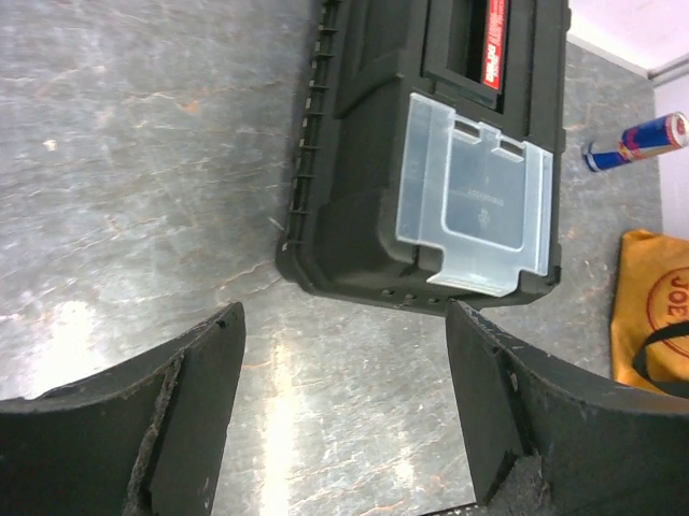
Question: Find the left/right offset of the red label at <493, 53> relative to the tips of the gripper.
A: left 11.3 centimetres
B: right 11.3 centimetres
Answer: B

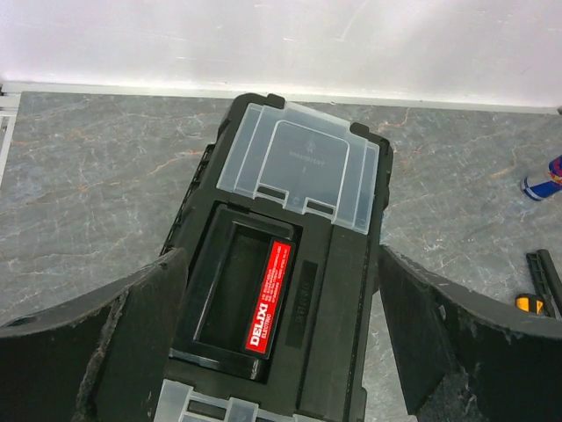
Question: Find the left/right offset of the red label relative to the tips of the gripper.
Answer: left 1.6 centimetres

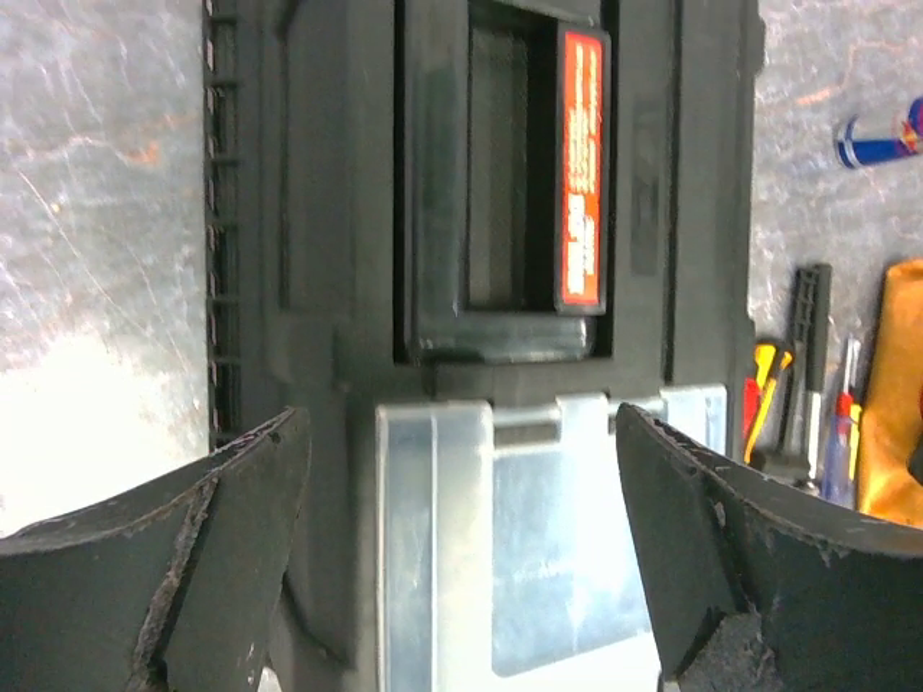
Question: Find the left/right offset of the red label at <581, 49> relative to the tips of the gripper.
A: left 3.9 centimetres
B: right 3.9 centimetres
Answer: B

